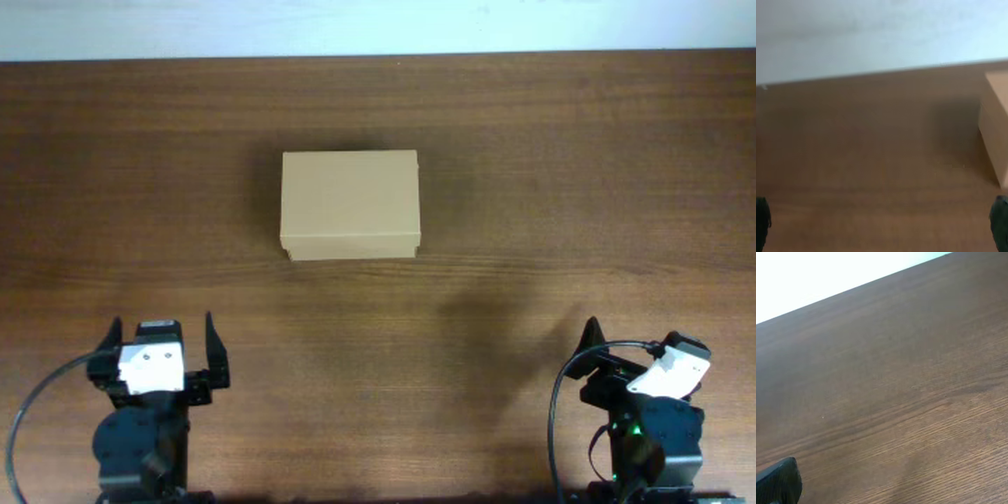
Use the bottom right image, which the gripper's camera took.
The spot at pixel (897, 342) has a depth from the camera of 15.3 inches.
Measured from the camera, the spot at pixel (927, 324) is 15.6 inches away.
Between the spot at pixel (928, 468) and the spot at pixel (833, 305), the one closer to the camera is the spot at pixel (928, 468).
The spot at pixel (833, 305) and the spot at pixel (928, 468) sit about 17.2 inches from each other.
